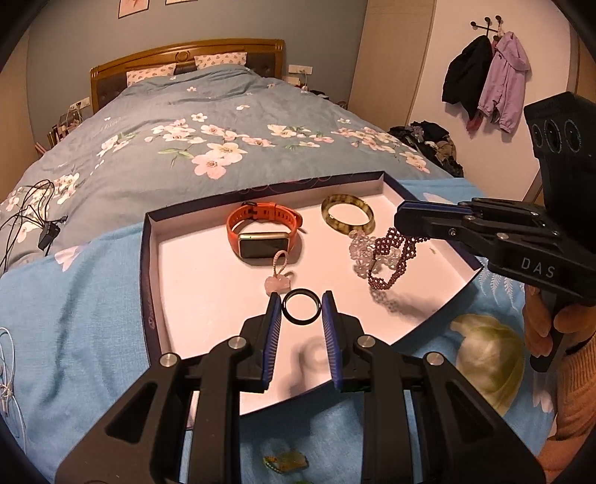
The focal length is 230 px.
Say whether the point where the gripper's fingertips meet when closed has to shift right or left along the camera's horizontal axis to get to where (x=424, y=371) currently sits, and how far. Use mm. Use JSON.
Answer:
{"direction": "right", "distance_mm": 43}

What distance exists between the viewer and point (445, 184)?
0.387 meters

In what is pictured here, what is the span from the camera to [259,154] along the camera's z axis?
1.591 ft

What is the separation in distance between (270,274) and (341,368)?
0.129 metres

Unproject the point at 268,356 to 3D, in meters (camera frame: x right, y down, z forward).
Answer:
(-0.012, 0.043, 0.077)

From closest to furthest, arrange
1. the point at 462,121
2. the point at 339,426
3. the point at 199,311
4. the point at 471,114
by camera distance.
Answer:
the point at 339,426, the point at 199,311, the point at 471,114, the point at 462,121

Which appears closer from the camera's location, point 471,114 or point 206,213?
point 206,213

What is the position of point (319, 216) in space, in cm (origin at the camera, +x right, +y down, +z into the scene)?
(2.1, -2.7, 25.5)

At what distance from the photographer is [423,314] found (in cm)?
17.9

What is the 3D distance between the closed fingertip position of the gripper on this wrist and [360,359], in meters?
0.062

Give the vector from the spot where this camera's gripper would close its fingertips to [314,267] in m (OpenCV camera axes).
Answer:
(0.013, -0.011, 0.073)

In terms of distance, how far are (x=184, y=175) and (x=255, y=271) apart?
0.294 m

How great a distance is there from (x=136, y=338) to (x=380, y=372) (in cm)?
16.8

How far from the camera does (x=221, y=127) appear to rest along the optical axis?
64.3 centimetres

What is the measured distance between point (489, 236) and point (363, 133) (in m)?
0.837

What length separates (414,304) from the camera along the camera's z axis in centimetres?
18.6

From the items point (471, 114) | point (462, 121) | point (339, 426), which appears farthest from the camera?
point (462, 121)

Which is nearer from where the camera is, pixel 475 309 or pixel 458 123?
pixel 475 309

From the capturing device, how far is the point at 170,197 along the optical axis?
0.349 metres

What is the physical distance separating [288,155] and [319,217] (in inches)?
12.45

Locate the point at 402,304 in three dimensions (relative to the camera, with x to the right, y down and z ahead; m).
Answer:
(0.092, 0.057, 0.186)

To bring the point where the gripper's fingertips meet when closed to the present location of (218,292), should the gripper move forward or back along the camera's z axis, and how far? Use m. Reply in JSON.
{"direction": "forward", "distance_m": 0.042}

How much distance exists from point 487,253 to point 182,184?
1.400 feet

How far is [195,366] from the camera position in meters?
0.068

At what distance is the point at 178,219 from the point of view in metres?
0.203

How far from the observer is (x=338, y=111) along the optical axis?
100.5 centimetres

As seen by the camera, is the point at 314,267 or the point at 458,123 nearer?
the point at 314,267
